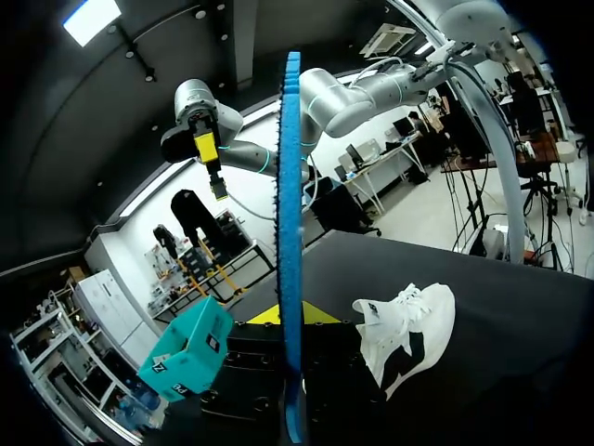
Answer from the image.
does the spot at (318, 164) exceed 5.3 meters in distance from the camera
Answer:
No.
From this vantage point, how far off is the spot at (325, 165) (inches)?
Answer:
135.3
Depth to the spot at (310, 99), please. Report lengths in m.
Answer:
0.383
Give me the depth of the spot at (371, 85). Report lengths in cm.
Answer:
37.8
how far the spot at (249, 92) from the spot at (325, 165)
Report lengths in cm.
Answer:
191.4
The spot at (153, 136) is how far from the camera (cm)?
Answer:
239.3
